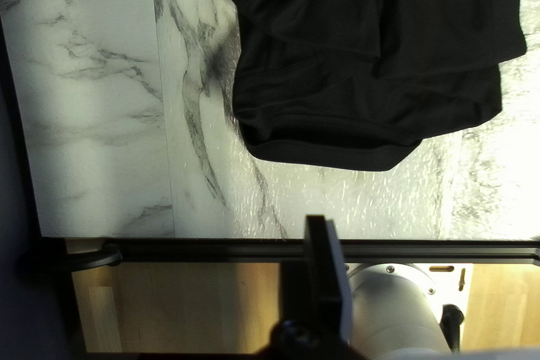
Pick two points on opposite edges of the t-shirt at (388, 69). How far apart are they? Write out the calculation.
True size ≈ 24.9 cm
Edges: (237, 69), (498, 69)
Size in the image = 498 − 237 = 261 px
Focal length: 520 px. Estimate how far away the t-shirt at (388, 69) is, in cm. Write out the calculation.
Distance from the camera = focal length × true size ÷ size in the image = 520 × 24.9 ÷ 261 = 49.6 cm
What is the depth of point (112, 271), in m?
0.632
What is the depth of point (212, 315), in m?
0.647
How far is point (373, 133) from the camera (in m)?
0.522
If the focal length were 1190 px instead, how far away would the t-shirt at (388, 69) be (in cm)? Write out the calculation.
Distance from the camera = focal length × true size ÷ size in the image = 1190 × 24.9 ÷ 261 = 113.5 cm
